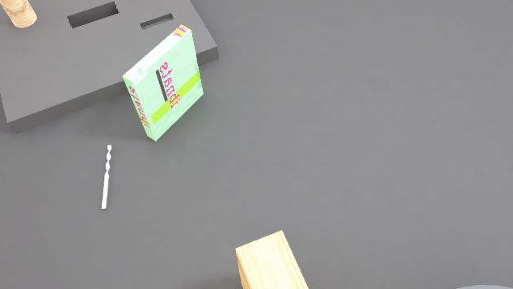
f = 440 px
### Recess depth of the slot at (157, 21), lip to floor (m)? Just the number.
0.005

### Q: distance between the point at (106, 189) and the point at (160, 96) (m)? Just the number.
0.079

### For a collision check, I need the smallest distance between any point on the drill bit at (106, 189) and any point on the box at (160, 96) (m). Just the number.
0.028

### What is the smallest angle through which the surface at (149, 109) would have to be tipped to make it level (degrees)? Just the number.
90

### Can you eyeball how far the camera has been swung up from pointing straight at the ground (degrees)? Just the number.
32

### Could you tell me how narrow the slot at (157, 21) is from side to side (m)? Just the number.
0.009

